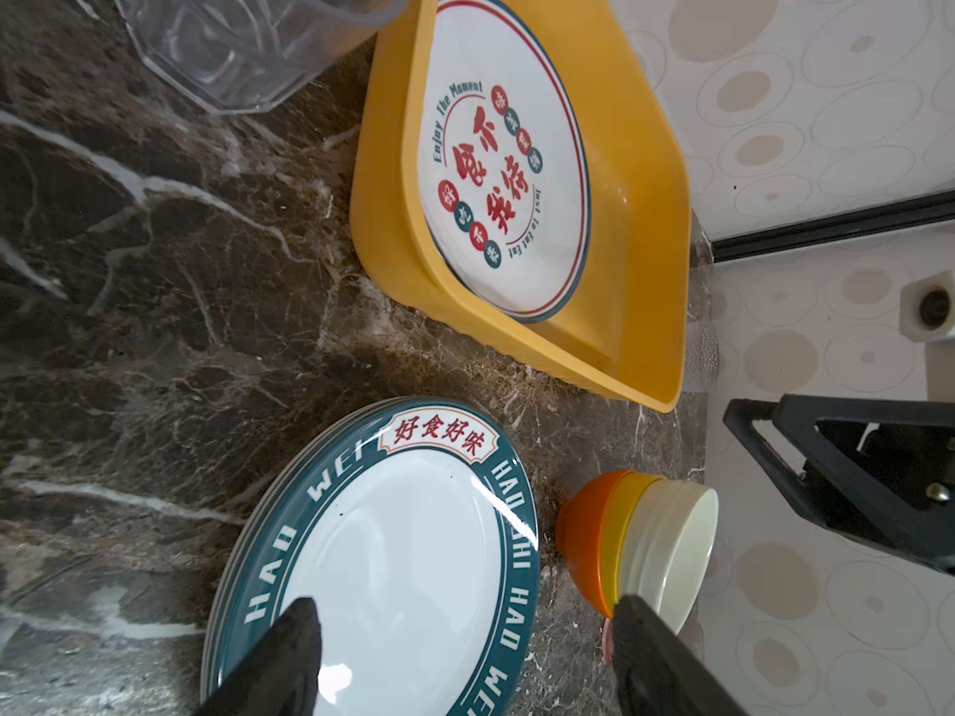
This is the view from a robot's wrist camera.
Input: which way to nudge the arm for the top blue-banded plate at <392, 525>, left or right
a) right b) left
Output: b
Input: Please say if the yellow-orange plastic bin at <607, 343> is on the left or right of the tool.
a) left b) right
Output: b
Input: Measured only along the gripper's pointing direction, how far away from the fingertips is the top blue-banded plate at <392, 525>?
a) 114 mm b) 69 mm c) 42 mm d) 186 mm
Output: a
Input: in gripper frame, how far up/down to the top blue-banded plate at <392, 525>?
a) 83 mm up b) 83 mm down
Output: b
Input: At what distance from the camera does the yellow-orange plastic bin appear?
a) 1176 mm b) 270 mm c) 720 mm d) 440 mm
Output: d
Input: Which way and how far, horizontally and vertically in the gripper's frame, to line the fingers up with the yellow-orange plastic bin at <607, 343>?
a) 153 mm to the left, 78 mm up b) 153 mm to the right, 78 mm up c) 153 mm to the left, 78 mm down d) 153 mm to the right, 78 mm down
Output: d
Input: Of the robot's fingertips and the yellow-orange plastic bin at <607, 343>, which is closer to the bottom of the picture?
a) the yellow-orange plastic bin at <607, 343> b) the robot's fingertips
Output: b
